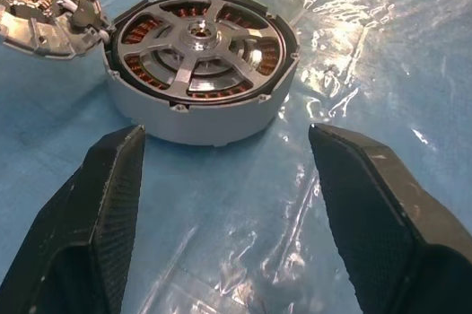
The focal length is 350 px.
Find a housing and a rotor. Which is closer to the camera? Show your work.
Housing: at (197, 108), depth ≈ 13.8 cm
Rotor: at (197, 50), depth ≈ 16.1 cm
Depths: 13.8 < 16.1
Closer: housing
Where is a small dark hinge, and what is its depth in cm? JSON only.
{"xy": [84, 13], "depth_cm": 16.1}
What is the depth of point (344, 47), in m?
0.218
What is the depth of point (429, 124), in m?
0.174
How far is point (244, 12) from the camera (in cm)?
18.5
